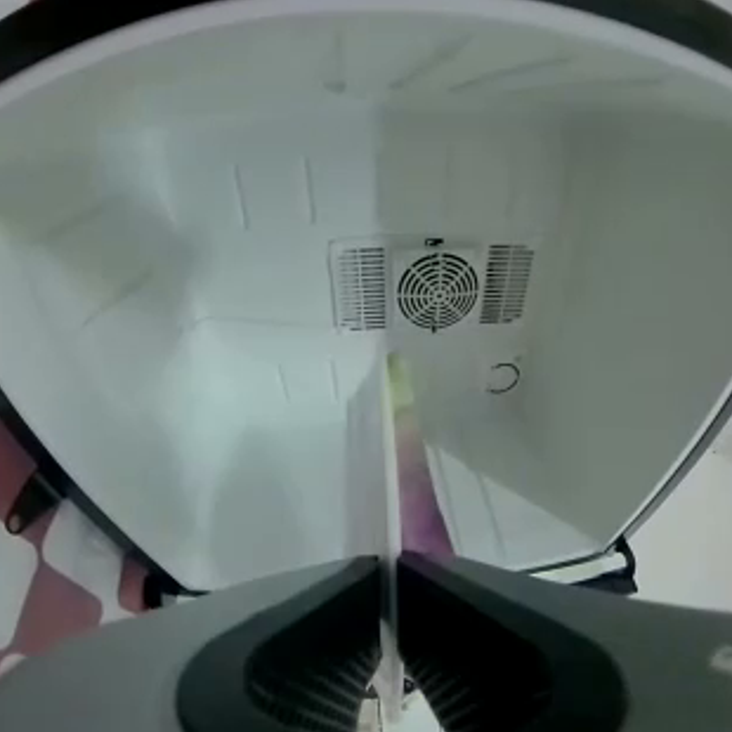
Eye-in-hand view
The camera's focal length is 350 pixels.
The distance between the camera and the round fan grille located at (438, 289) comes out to 14 inches.
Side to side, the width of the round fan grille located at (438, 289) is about 3 inches.
